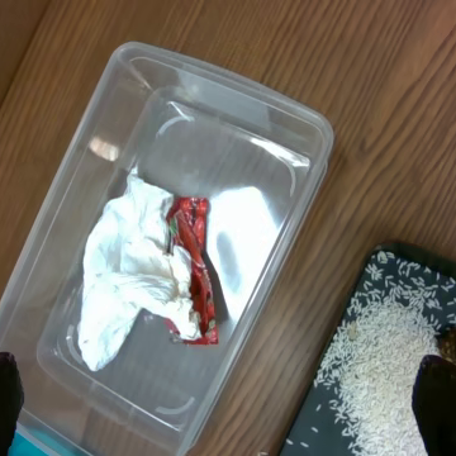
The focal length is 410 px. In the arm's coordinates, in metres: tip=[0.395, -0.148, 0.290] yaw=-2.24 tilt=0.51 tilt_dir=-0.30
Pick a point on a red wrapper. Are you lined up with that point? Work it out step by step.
Red wrapper: at (186, 217)
Going straight down, the gripper lands at: (278, 277)
Gap right in the picture ≈ -0.085 m
Gap up in the picture ≈ 0.056 m
Picture right, in the arm's axes = (cos(yaw), sin(yaw)) = (cos(-2.24), sin(-2.24)) = (-0.620, -0.784)
Picture up, in the arm's axes = (-sin(yaw), cos(yaw)) = (0.784, -0.620)
Move = gap right · picture right + gap up · picture up = -0.085 · (-0.620, -0.784) + 0.056 · (0.784, -0.620) = (0.097, 0.032) m
Target = tip + move = (0.395, -0.148) + (0.097, 0.032) = (0.492, -0.116) m
Distance to move = √(0.097² + 0.032²) = 0.102 m
Lined up (within 0.02 m)? 0.102 ≥ 0.02, so no
